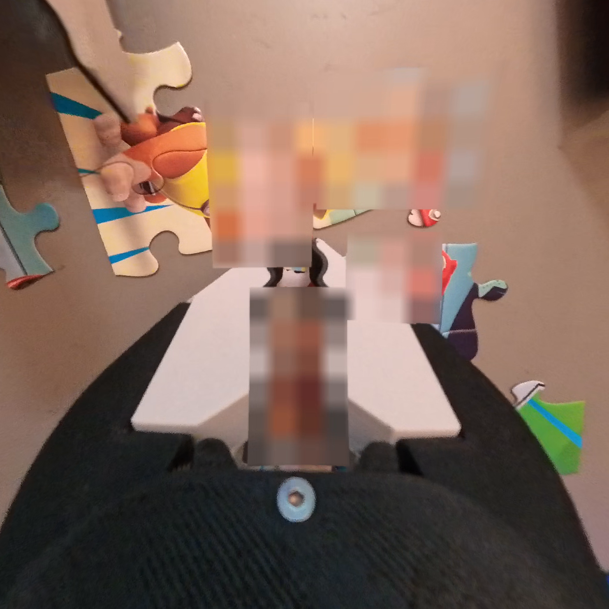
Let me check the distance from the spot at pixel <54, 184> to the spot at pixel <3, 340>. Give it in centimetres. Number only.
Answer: 8.0
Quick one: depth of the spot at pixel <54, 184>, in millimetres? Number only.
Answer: 140
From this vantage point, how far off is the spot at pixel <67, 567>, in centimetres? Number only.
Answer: 4.7
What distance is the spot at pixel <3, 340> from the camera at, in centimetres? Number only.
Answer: 15.9
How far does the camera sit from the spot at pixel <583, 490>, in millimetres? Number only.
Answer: 201
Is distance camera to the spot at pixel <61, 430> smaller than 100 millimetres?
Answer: Yes
